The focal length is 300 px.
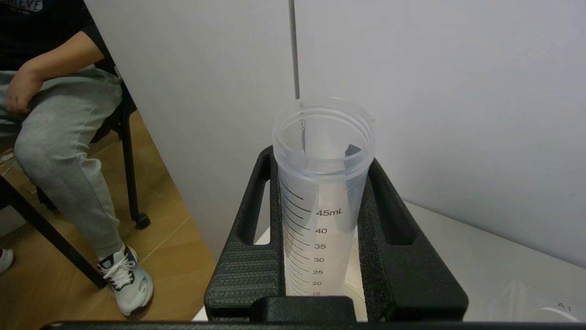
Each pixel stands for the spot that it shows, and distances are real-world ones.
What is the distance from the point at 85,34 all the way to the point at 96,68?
0.26 meters

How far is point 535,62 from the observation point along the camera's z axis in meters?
0.20

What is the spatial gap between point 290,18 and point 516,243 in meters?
0.31

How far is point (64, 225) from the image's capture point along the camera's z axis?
1.42 meters

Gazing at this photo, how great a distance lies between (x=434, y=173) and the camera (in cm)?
30.6

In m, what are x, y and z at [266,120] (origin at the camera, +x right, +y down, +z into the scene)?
(-0.034, -0.059, 0.418)

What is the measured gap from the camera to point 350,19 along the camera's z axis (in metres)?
0.26

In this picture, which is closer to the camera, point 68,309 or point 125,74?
point 125,74

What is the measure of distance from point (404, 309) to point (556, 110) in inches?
9.32

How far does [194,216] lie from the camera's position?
94.0cm

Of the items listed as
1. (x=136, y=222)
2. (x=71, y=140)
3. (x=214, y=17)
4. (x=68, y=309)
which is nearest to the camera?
(x=214, y=17)

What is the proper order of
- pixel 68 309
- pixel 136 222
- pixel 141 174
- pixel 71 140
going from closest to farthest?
pixel 71 140 → pixel 68 309 → pixel 136 222 → pixel 141 174

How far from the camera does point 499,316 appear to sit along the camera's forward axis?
0.24m

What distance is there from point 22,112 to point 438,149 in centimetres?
113.4

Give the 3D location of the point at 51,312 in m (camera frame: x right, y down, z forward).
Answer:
(-0.905, 0.566, 1.108)

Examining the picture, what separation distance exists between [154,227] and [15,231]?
2.338 feet

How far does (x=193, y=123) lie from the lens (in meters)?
0.55

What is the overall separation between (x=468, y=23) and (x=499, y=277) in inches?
8.60

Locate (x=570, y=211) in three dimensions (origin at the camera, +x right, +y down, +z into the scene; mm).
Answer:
(239, 42, 250)

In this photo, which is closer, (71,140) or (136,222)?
(71,140)

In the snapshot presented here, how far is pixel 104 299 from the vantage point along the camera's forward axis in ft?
3.66

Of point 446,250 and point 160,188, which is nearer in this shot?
point 446,250

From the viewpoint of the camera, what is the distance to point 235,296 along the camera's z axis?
67 mm
